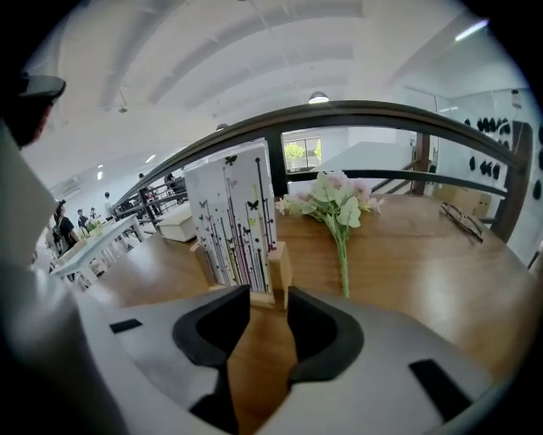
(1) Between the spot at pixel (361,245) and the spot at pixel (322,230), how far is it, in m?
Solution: approximately 0.066 m
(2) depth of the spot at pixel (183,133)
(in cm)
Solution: approximately 349.6 cm
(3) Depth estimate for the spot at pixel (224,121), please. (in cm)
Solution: approximately 450.4 cm
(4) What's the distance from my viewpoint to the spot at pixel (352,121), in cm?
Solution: approximately 28.7 cm
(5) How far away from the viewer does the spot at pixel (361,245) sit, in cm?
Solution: approximately 15.5 cm
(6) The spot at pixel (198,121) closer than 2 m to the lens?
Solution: nope
